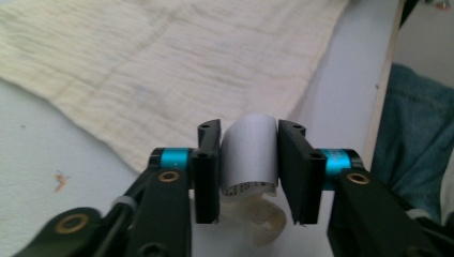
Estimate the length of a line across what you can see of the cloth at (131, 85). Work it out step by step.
True span: about 21.5 cm
Opposite edges: (20, 85), (306, 85)
Span in the image = 306 - 20 = 286 px
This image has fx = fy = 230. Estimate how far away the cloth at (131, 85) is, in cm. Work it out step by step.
Depth = focal length * true span / span in the image = 230 * 21.5 / 286 = 17.3 cm
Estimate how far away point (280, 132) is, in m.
0.099
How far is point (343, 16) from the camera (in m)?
0.247
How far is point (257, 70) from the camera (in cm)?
18.9
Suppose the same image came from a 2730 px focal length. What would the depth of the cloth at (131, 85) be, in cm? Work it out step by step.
Depth = focal length * true span / span in the image = 2730 * 21.5 / 286 = 205.2 cm
